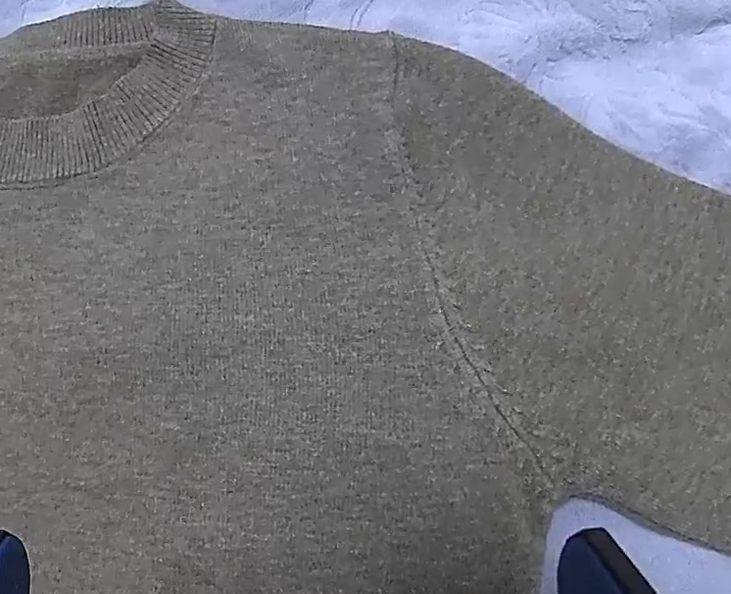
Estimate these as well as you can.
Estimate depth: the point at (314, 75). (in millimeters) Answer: I'd say 255 millimeters.
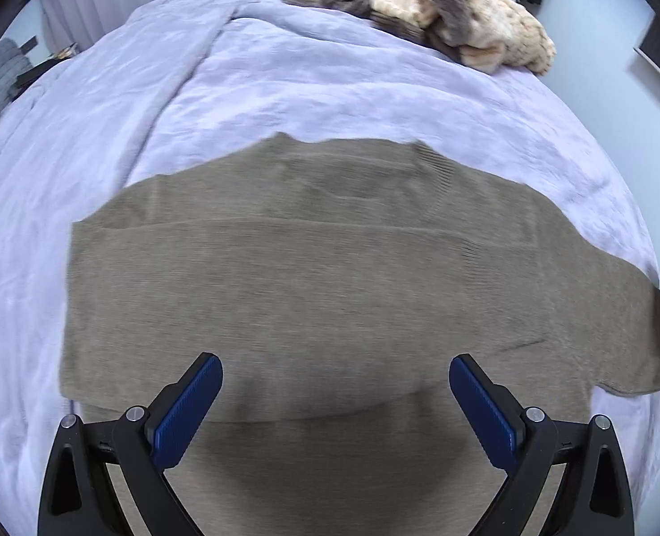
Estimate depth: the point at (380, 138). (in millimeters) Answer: I'd say 211 millimeters.
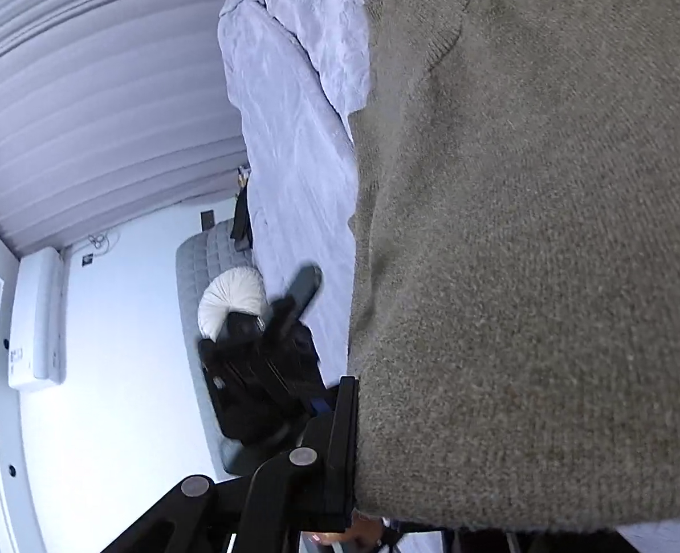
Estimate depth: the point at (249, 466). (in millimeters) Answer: I'd say 186 millimeters.
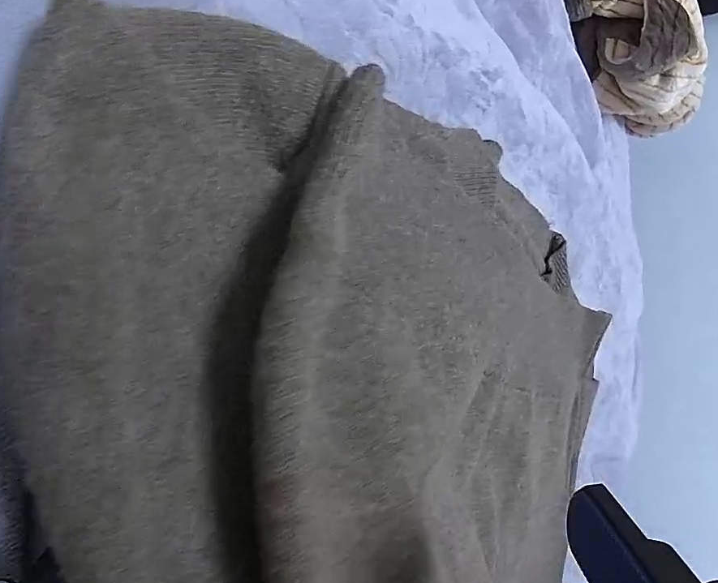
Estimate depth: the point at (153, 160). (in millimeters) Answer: I'd say 114 millimeters.
